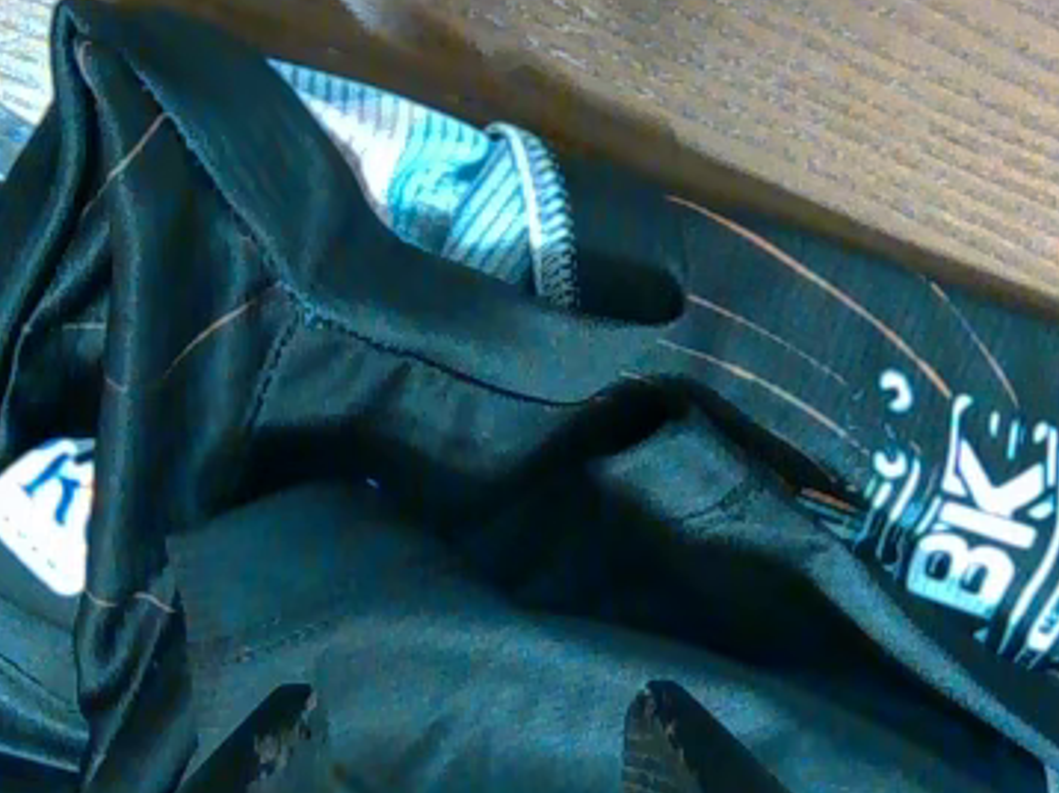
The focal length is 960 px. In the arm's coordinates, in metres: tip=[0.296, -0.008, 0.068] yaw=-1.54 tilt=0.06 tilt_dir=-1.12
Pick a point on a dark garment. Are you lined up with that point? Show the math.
Dark garment: at (1013, 578)
Spot straight below the gripper: (453, 450)
Error right in the picture ≈ 0.101 m
Error up in the picture ≈ -0.031 m
Picture right, in the arm's axes = (cos(yaw), sin(yaw)) = (cos(-1.54), sin(-1.54)) = (0.031, -1.000)
Picture up, in the arm's axes = (-sin(yaw), cos(yaw)) = (1.000, 0.031)
Move = error right × picture right + error up × picture up = 0.101 × (0.031, -1.000) + (-0.031) × (1.000, 0.031) = (-0.028, -0.102) m
Goal = tip + move = (0.296, -0.008) + (-0.028, -0.102) = (0.268, -0.110) m
Distance to move = √((-0.028)² + (-0.102)²) = 0.106 m
Lined up (within 0.02 m)? 0.106 ≥ 0.02, so no
